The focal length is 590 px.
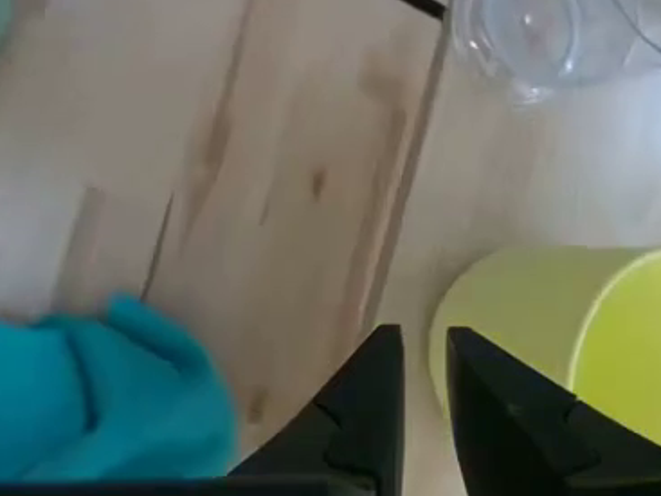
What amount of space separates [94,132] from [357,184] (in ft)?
0.52

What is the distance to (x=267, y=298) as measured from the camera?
1.203ft

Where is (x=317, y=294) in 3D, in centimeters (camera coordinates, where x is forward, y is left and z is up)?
(37.8, 0.7, -3.0)

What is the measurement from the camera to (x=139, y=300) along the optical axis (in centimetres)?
34.0

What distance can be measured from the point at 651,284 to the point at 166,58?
11.11 inches

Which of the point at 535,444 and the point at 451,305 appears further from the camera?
the point at 451,305

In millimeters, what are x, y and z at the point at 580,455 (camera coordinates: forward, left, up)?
(61, -27, -22)

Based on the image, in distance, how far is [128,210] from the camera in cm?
33.9

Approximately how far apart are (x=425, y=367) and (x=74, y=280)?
0.659 feet

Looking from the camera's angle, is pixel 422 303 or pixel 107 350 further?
pixel 107 350

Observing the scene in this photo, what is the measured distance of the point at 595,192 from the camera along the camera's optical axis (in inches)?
10.64

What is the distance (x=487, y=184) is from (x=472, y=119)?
0.03 meters

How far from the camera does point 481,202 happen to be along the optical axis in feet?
0.81

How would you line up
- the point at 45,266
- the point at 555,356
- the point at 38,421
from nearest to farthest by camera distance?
the point at 555,356 → the point at 38,421 → the point at 45,266

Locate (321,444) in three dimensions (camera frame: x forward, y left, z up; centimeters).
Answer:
(6.3, 0.1, -2.1)

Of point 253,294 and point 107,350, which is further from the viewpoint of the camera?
point 253,294

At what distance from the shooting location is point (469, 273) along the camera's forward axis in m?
0.23

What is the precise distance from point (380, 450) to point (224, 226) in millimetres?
304

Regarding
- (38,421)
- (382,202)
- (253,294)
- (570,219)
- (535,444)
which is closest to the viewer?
(535,444)

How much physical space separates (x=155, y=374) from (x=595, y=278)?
0.22 metres

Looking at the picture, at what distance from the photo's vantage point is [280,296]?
369 mm

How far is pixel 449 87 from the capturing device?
24.3cm

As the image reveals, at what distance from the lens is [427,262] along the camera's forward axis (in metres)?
0.24
